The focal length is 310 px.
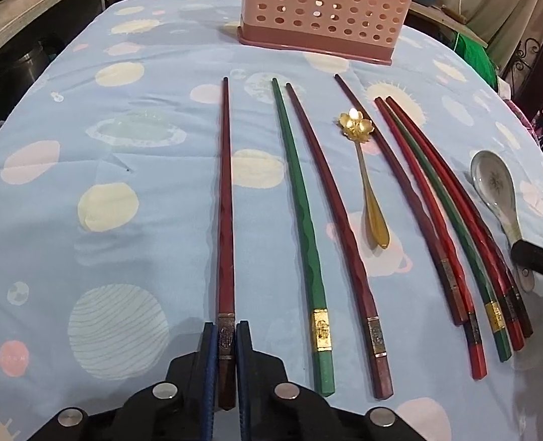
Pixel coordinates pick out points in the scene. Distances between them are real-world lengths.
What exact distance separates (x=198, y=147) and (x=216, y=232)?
0.064 m

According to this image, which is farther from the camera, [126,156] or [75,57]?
[75,57]

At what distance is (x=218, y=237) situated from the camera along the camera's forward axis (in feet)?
0.505

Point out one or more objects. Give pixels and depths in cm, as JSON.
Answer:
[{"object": "blue dotted tablecloth", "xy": [135, 246], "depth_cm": 14.3}, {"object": "green chopstick", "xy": [301, 206], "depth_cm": 17.1}, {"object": "gold spoon", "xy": [369, 186], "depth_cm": 19.5}]

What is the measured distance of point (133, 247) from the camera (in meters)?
0.142

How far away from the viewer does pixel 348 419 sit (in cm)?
6.5

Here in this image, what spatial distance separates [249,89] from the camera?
0.777 ft

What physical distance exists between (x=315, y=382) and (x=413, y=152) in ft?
0.624

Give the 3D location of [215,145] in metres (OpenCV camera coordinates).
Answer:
(-0.034, -0.048, 0.192)

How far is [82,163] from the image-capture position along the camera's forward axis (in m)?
0.168

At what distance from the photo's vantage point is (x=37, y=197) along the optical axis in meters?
0.148

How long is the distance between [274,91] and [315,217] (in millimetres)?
125

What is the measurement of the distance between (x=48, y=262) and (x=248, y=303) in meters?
0.105

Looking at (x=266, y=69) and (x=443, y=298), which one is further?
(x=266, y=69)

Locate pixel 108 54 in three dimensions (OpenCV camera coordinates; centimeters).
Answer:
(-15.9, -17.8, 25.5)

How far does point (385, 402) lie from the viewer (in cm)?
12.0

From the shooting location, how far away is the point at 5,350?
0.097 metres

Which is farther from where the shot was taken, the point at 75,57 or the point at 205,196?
the point at 75,57
